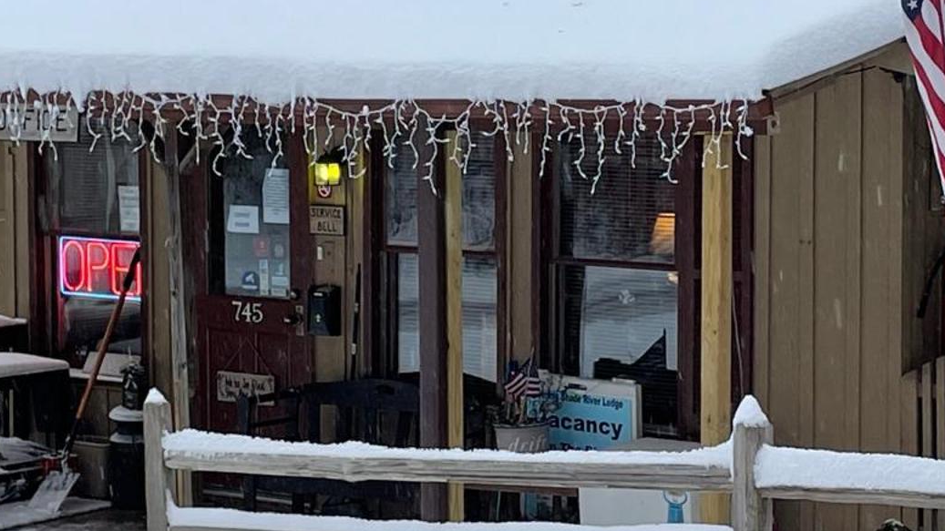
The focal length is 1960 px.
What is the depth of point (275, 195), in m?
12.805
